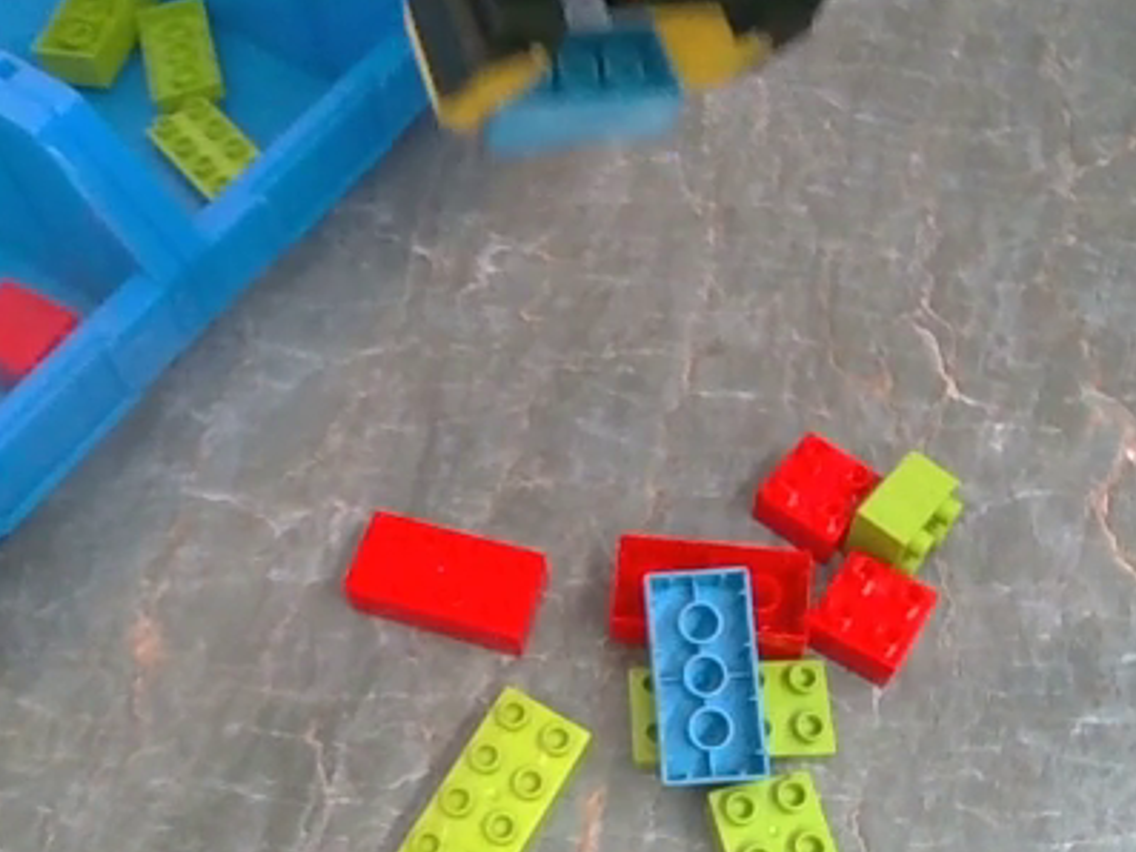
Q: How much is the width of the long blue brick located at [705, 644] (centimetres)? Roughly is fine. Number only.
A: 3
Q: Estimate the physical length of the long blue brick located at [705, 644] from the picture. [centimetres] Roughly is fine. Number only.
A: 6
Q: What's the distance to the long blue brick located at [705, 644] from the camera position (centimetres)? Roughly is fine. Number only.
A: 35
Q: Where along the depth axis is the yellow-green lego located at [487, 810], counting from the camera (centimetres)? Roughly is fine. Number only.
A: 34
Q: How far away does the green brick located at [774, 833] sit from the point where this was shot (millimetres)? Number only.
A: 334
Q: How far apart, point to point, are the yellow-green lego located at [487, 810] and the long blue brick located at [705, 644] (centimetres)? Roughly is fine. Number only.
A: 8
